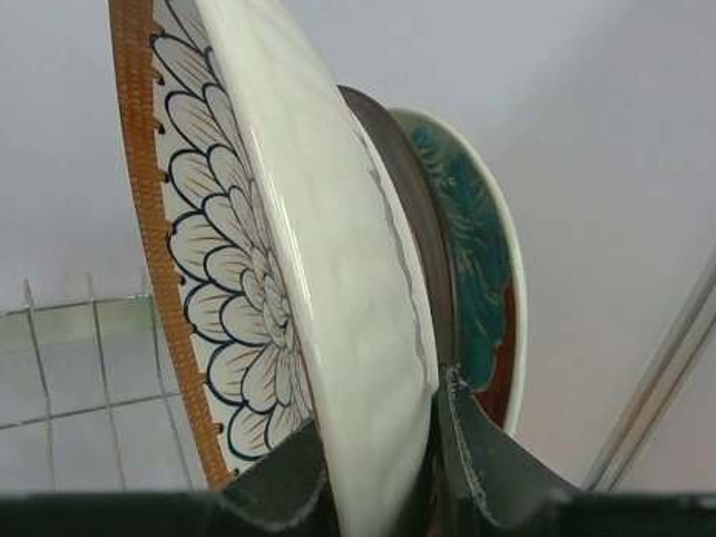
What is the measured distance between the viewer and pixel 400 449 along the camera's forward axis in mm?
97

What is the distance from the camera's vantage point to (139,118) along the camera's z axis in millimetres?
209

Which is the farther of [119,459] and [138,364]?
[119,459]

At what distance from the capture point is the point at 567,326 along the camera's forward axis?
1.814 ft

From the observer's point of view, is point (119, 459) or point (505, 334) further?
point (119, 459)

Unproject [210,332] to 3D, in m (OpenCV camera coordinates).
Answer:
(-0.058, 0.026, 0.243)

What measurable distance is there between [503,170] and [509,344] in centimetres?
24.9

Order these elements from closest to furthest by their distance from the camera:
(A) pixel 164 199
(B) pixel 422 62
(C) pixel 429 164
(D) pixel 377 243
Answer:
1. (D) pixel 377 243
2. (A) pixel 164 199
3. (C) pixel 429 164
4. (B) pixel 422 62

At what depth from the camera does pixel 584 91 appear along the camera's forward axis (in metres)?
0.414

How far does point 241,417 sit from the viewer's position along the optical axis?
0.234 m

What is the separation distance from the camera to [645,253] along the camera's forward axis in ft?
1.729

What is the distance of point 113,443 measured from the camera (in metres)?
0.471

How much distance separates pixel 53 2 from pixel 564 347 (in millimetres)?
481

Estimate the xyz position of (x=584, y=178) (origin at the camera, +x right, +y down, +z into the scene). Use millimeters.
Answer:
(175, -70, 457)

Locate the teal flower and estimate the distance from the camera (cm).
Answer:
[482,256], 22.4 cm

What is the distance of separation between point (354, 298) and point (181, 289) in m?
0.168

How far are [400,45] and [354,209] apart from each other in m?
0.289

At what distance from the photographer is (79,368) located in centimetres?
42.3

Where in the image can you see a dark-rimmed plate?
(412, 218)
